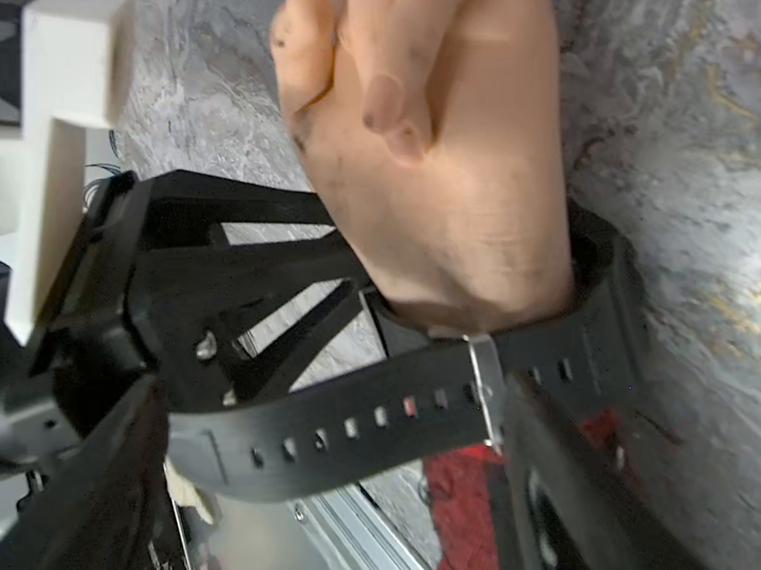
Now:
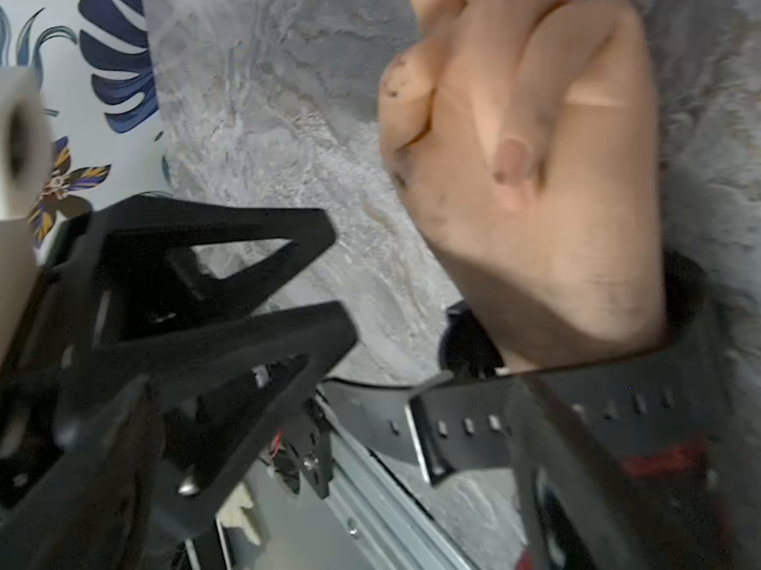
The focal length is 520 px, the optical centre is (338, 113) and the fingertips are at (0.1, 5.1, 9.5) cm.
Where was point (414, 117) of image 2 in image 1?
[311, 72]
